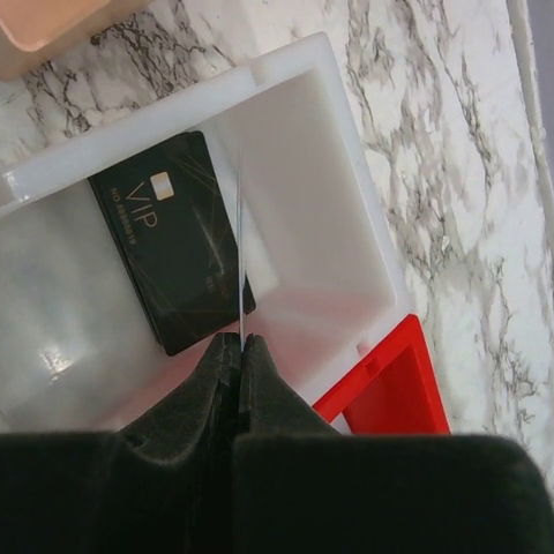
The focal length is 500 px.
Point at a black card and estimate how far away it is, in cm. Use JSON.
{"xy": [158, 193], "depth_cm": 22.2}
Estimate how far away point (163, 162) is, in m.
0.221
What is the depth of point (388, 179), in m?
0.319
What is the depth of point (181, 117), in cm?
14.7
